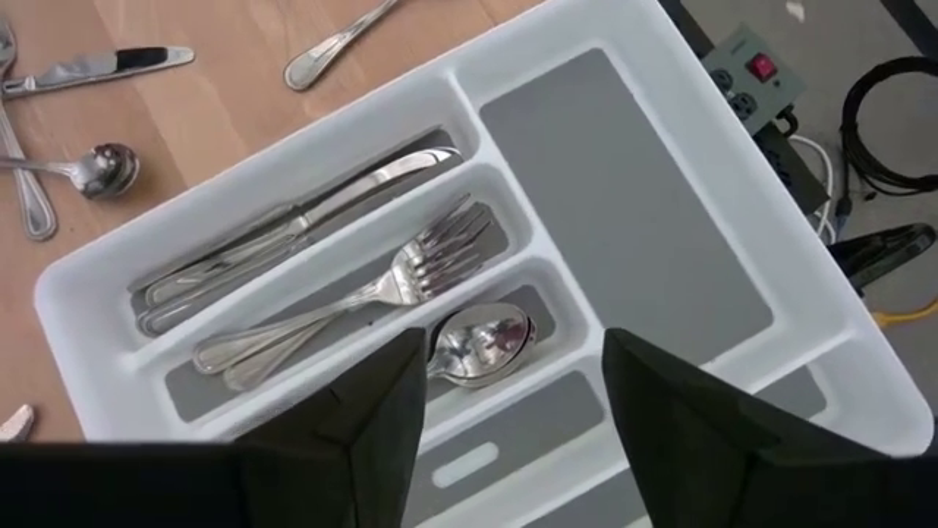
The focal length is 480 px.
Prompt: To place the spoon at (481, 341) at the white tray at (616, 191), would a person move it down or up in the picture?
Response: Up

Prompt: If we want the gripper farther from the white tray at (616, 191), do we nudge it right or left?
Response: Left

